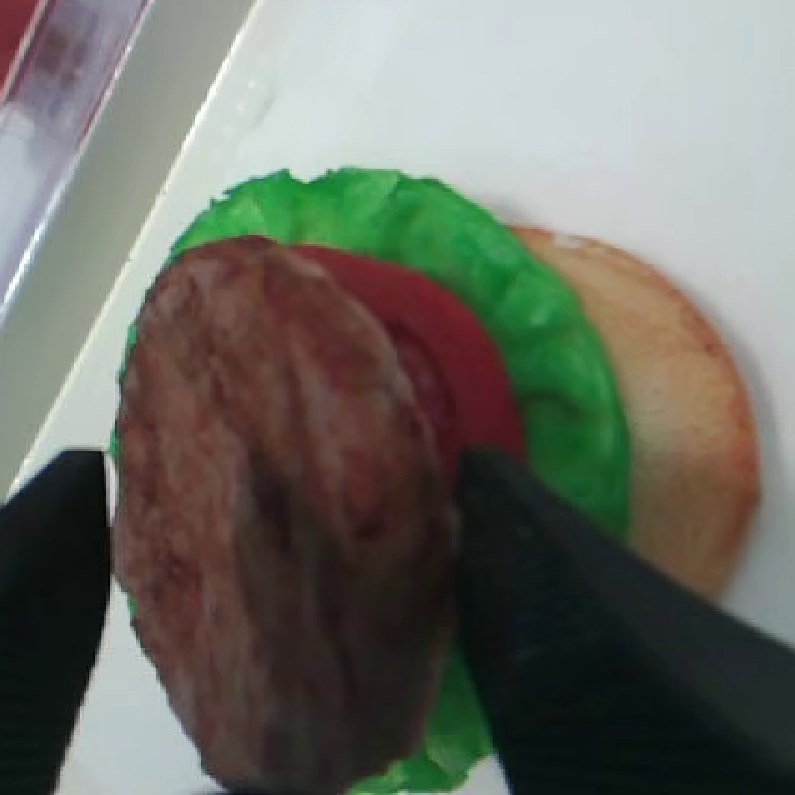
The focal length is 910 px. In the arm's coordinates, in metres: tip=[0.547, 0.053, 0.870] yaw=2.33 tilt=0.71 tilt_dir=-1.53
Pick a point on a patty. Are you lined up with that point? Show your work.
Patty: at (278, 535)
Spot straight below the gripper: (279, 506)
Offset right in the picture ≈ 0.007 m
Offset up in the picture ≈ -0.001 m
Picture right, in the arm's axes = (cos(yaw), sin(yaw)) = (cos(2.33), sin(2.33)) = (-0.688, 0.725)
Picture up, in the arm's axes = (-sin(yaw), cos(yaw)) = (-0.725, -0.688)
Move = offset right * picture right + offset up * picture up = 0.007 * (-0.688, 0.725) + (-0.001) * (-0.725, -0.688) = (-0.004, 0.006) m
New position = tip + move = (0.547, 0.053) + (-0.004, 0.006) = (0.543, 0.059) m
Length of the move = sqrt((-0.004)^2 + 0.006^2) = 0.007 m
Lined up (within 0.02 m)? 0.007 < 0.02, so yes
